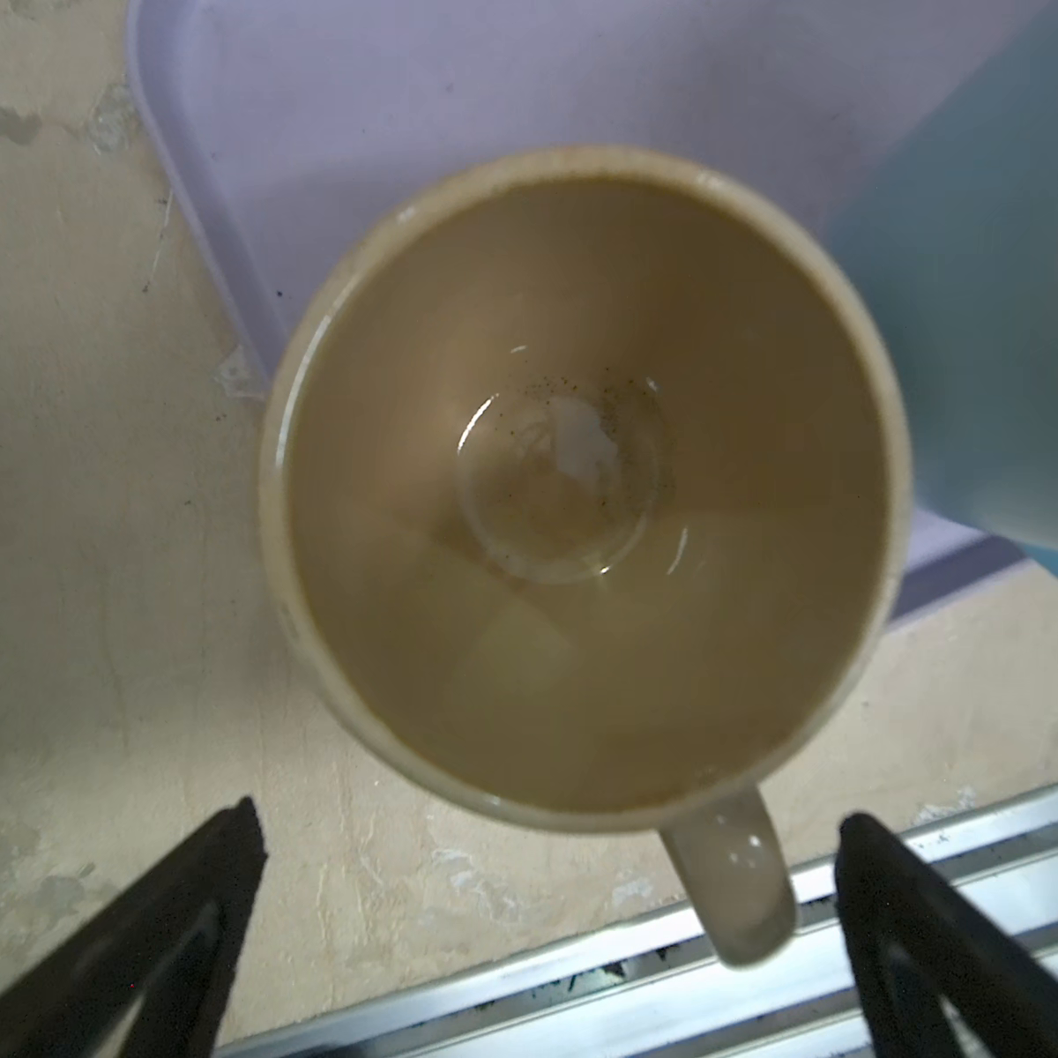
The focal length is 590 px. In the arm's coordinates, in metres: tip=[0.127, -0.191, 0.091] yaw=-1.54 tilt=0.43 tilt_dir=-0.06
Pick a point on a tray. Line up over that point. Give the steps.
Tray: pixel (465, 82)
Spot straight below the gripper: (529, 687)
Offset right in the image ≈ -0.015 m
Offset up in the image ≈ 0.154 m
Image right, in the arm's axes = (cos(yaw), sin(yaw)) = (cos(-1.54), sin(-1.54)) = (0.031, -1.000)
Image up, in the arm's axes = (-sin(yaw), cos(yaw)) = (1.000, 0.031)
Move = offset right · image right + offset up · image up = -0.015 · (0.031, -1.000) + 0.154 · (1.000, 0.031) = (0.154, 0.020) m
New position = tip + move = (0.127, -0.191) + (0.154, 0.020) = (0.281, -0.171) m
Length of the move = √(0.154² + 0.020²) = 0.155 m
Lined up to begin with (within 0.02 m)? 0.155 ≥ 0.02, so no
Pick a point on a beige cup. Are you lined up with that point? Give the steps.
Beige cup: pixel (584, 495)
Spot straight below the gripper: (529, 687)
Offset right in the image ≈ 0.014 m
Offset up in the image ≈ 0.053 m
Image right, in the arm's axes = (cos(yaw), sin(yaw)) = (cos(-1.54), sin(-1.54)) = (0.031, -1.000)
Image up, in the arm's axes = (-sin(yaw), cos(yaw)) = (1.000, 0.031)
Move = offset right · image right + offset up · image up = 0.014 · (0.031, -1.000) + 0.053 · (1.000, 0.031) = (0.053, -0.012) m
New position = tip + move = (0.127, -0.191) + (0.053, -0.012) = (0.180, -0.203) m
Length of the move = √(0.053² + (-0.012)²) = 0.054 m
Lined up (within 0.02 m)? 0.054 ≥ 0.02, so no
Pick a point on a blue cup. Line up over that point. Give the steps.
Blue cup: pixel (969, 367)
Spot straight below the gripper: (529, 687)
Offset right in the image ≈ 0.055 m
Offset up in the image ≈ 0.069 m
Image right, in the arm's axes = (cos(yaw), sin(yaw)) = (cos(-1.54), sin(-1.54)) = (0.031, -1.000)
Image up, in the arm's axes = (-sin(yaw), cos(yaw)) = (1.000, 0.031)
Move = offset right · image right + offset up · image up = 0.055 · (0.031, -1.000) + 0.069 · (1.000, 0.031) = (0.071, -0.053) m
New position = tip + move = (0.127, -0.191) + (0.071, -0.053) = (0.198, -0.244) m
Length of the move = √(0.071² + (-0.053)²) = 0.089 m
Lined up to begin with (within 0.02 m)? 0.089 ≥ 0.02, so no
